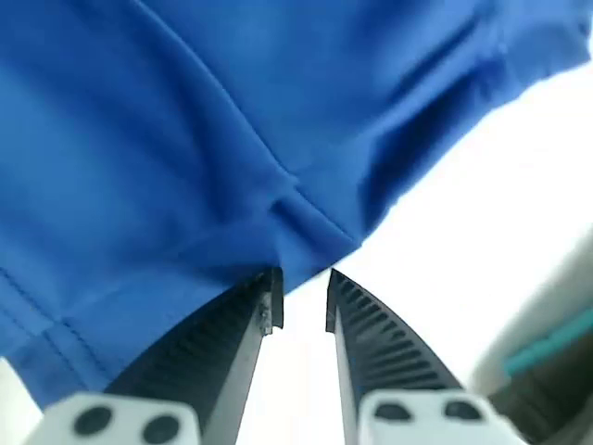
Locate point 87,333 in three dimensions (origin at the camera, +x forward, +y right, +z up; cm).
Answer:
(12.1, -6.3, -3.2)

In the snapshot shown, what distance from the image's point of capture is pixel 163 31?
0.327ft

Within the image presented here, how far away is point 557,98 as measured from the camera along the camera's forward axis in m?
0.118

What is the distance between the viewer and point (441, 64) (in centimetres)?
11.1

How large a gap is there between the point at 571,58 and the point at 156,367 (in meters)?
0.131

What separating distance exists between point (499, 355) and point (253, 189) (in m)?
0.102

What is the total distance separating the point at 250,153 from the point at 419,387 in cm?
7.0

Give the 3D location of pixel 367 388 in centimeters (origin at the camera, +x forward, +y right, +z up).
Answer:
(8.1, 1.2, -3.2)

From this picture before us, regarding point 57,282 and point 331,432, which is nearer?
point 57,282

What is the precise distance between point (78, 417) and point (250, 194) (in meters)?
0.065

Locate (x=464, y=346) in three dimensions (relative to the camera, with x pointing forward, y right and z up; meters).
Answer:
(0.141, 0.053, -0.041)

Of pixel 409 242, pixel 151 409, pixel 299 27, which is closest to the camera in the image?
pixel 151 409

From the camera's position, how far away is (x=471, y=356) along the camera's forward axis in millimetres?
142

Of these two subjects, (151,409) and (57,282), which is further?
(57,282)

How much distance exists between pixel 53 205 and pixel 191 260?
0.125 feet

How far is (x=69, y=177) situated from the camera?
0.358 ft

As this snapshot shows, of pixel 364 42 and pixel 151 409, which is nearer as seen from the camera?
pixel 151 409

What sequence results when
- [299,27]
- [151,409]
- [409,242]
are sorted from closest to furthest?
[151,409], [299,27], [409,242]

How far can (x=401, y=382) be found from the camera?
0.083 metres

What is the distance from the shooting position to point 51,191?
0.358ft

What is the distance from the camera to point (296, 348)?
0.434 ft

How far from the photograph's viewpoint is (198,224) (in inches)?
4.62

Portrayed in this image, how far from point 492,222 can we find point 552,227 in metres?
0.020
